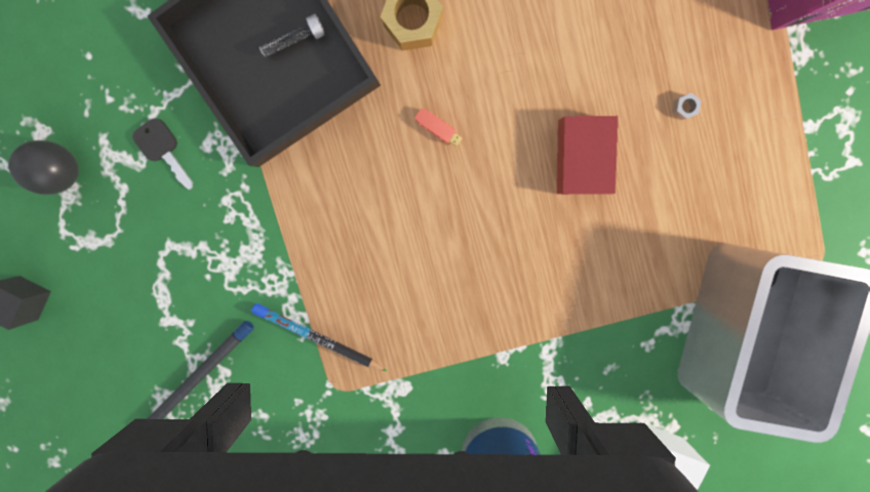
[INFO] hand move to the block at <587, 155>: 12.4 cm to the right, then 9.3 cm up, then 20.0 cm forward
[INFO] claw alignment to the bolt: 8.7 cm to the left, then 17.7 cm up
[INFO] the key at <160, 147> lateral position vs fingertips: 19.6 cm to the left
